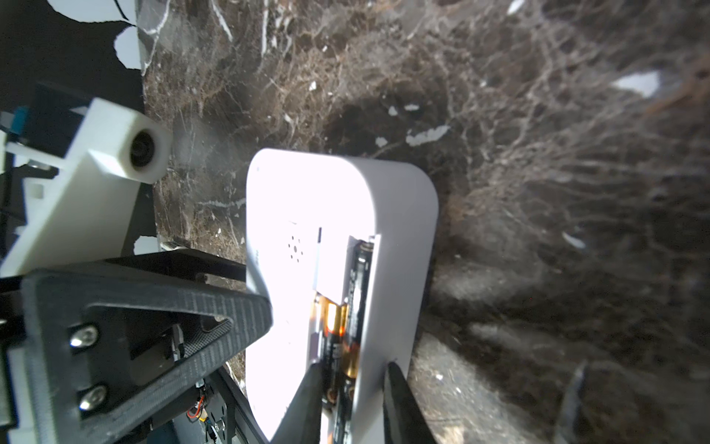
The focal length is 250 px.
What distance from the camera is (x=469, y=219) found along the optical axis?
0.312ft

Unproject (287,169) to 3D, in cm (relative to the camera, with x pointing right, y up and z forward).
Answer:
(-2.5, 2.1, 9.6)

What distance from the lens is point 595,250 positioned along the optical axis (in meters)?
0.073

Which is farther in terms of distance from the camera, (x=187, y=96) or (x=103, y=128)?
(x=187, y=96)

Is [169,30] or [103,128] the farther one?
[169,30]

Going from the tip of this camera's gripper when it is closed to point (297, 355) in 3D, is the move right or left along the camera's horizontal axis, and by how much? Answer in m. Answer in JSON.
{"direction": "left", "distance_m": 0.022}

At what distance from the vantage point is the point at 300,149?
0.524ft

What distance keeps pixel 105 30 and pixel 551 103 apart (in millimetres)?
656

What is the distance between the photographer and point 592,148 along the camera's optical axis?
0.071 meters

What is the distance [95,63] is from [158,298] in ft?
1.850

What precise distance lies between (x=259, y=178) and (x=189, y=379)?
82mm

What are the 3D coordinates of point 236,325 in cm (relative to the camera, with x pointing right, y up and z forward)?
(-4.9, -3.8, 10.6)

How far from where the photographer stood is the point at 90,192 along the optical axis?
4.65 inches

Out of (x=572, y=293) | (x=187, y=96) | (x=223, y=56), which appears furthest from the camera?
(x=187, y=96)

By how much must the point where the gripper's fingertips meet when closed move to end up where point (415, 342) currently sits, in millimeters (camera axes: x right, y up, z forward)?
(30, 1, 22)

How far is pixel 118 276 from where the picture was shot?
0.094 meters

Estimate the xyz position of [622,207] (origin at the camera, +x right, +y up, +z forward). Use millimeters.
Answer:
(74, 6, 68)

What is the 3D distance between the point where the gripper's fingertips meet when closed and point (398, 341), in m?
0.020

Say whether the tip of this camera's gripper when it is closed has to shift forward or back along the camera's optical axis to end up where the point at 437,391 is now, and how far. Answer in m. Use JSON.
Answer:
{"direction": "forward", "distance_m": 0.017}

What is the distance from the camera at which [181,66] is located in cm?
29.2

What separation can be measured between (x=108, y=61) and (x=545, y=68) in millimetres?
640

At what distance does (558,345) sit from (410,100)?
9.9 cm

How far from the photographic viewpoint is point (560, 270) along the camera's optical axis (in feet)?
0.258

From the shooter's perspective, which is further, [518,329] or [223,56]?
[223,56]

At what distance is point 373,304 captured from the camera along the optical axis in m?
0.080

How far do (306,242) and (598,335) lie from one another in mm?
95

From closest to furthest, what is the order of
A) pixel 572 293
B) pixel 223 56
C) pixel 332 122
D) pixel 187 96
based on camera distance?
pixel 572 293 < pixel 332 122 < pixel 223 56 < pixel 187 96
